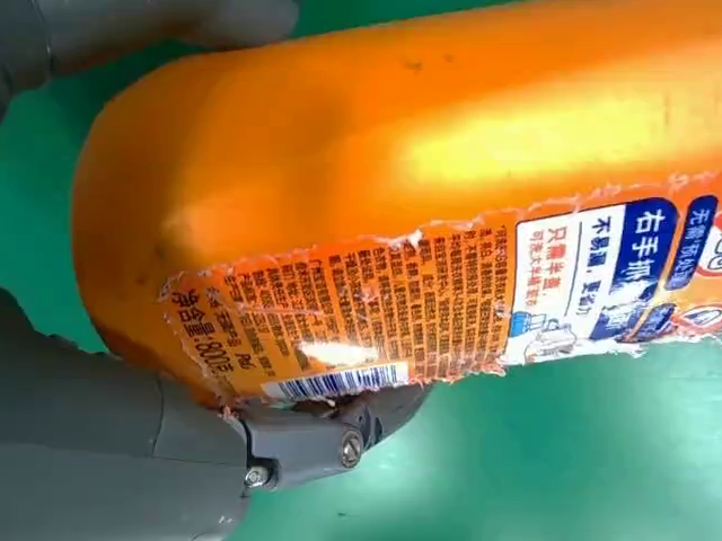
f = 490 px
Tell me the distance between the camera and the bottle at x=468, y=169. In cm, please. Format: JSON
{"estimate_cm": 8.5}
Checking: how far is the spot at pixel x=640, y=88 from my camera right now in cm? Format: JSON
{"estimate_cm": 8.4}
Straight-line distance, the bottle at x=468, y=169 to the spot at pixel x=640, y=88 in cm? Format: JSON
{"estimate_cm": 3.0}
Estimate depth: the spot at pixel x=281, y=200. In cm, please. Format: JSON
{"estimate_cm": 8.6}
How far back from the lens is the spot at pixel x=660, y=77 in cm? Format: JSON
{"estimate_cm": 8.4}
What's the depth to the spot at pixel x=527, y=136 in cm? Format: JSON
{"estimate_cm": 8.5}
